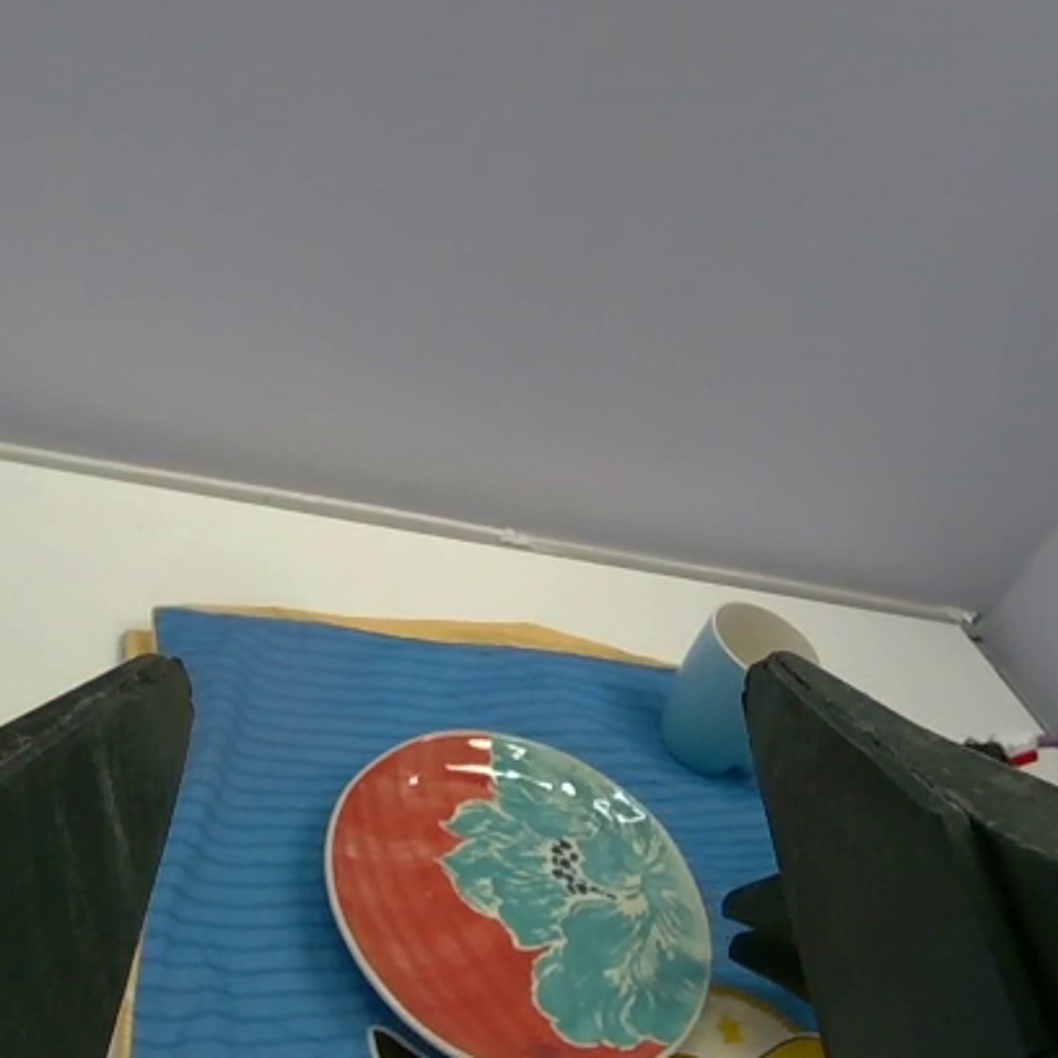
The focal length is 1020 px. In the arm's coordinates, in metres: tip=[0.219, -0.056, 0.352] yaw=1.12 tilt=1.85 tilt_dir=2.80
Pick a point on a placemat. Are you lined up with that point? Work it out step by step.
Placemat: pixel (255, 1048)
Where the gripper would land if lowered straight down: below the picture
Gap right in the picture ~ 0.015 m
Gap up in the picture ~ 0.130 m
Picture right, in the arm's axes = (cos(yaw), sin(yaw)) = (cos(1.12), sin(1.12)) = (0.436, 0.900)
Picture up, in the arm's axes = (-sin(yaw), cos(yaw)) = (-0.900, 0.436)
Move = gap right * picture right + gap up * picture up = 0.015 * (0.436, 0.900) + 0.130 * (-0.900, 0.436) = (-0.110, 0.070) m
Goal = tip + move = (0.219, -0.056) + (-0.110, 0.070) = (0.109, 0.014) m
Length of the move = sqrt((-0.110)**2 + 0.070**2) = 0.130 m
Lined up (within 0.02 m)? 0.130 >= 0.02, so no
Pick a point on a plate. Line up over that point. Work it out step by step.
Plate: pixel (514, 901)
Where the gripper would land if lowered straight down: below the picture
Gap right in the picture ~ 0.134 m
Gap up in the picture ~ 0.236 m
Picture right, in the arm's axes = (cos(yaw), sin(yaw)) = (cos(1.12), sin(1.12)) = (0.436, 0.900)
Picture up, in the arm's axes = (-sin(yaw), cos(yaw)) = (-0.900, 0.436)
Move = gap right * picture right + gap up * picture up = 0.134 * (0.436, 0.900) + 0.236 * (-0.900, 0.436) = (-0.154, 0.223) m
Goal = tip + move = (0.219, -0.056) + (-0.154, 0.223) = (0.065, 0.167) m
Length of the move = sqrt((-0.154)**2 + 0.223**2) = 0.271 m
Lined up already (within 0.02 m)? 0.271 >= 0.02, so no
